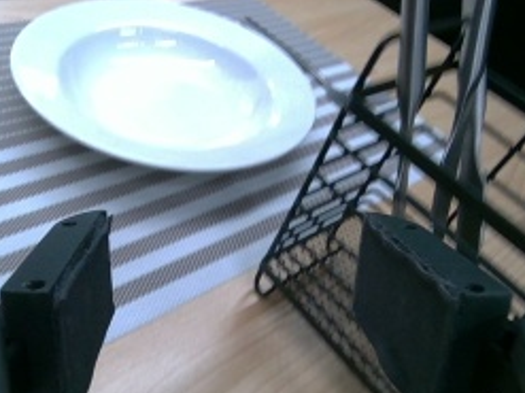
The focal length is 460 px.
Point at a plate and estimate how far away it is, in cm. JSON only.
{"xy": [160, 79], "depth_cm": 36.1}
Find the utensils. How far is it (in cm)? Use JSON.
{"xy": [470, 113], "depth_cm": 19.0}
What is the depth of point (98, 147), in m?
0.252
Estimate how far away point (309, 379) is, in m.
0.230
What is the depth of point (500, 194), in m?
0.368
